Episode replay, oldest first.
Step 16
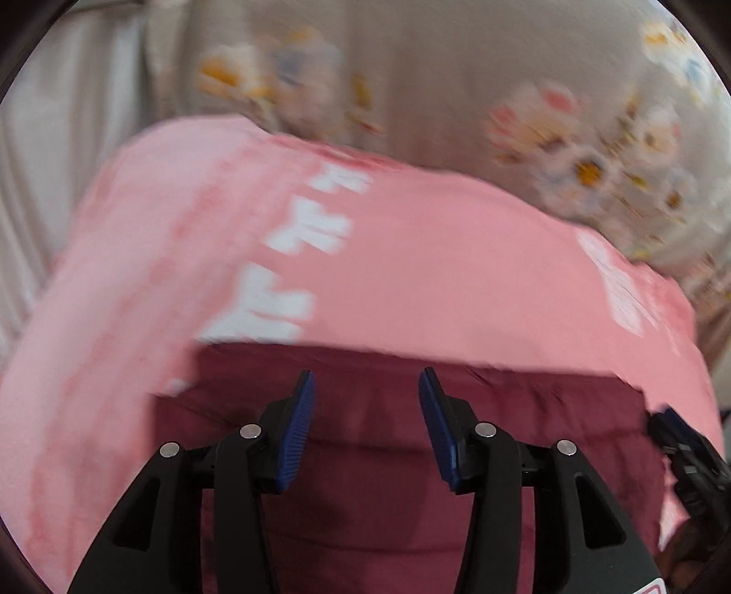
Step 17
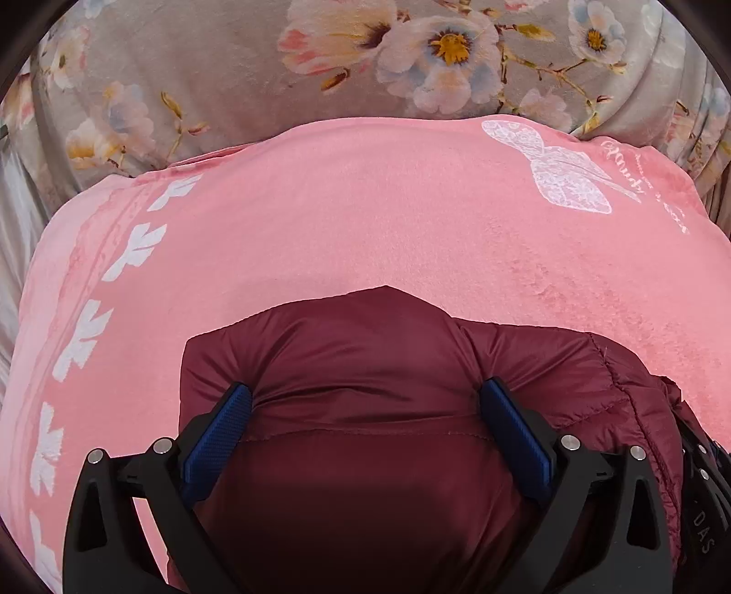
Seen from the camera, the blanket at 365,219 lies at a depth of 0.249 m.
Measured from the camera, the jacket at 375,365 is 0.103 m away.
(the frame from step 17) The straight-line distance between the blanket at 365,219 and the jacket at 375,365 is 0.177 m.
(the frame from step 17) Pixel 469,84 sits 0.346 m from the camera.
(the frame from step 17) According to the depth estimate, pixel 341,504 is 0.079 m from the camera.
